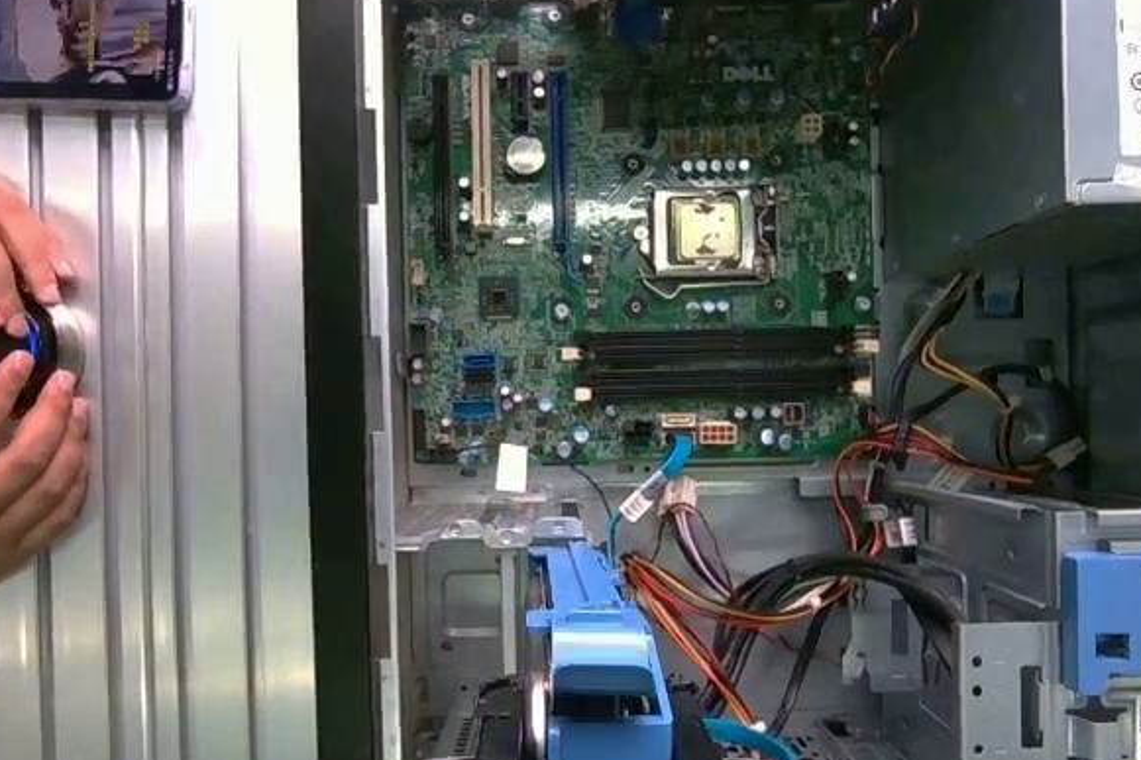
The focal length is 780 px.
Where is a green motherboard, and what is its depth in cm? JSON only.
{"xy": [641, 236], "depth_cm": 40.5}
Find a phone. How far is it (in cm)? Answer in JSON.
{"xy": [20, 30], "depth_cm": 42.0}
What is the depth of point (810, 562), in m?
0.361
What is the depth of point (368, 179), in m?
0.257
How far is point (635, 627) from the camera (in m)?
0.145
